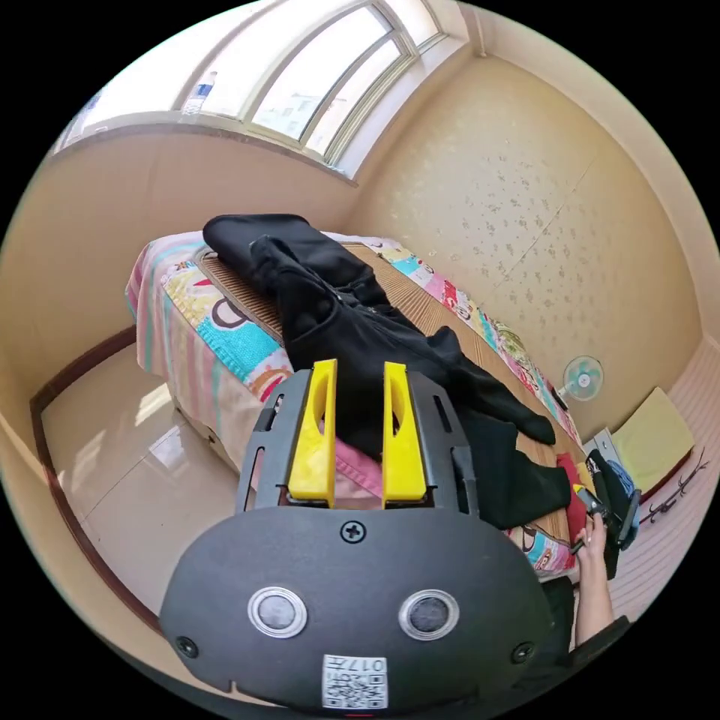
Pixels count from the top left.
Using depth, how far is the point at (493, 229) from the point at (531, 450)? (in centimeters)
159.1 centimeters

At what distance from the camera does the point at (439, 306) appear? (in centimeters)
92.1 centimeters

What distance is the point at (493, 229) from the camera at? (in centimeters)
124.5 centimeters

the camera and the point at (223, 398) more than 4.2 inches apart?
yes

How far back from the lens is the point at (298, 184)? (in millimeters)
966 millimeters

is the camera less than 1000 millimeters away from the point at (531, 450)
yes

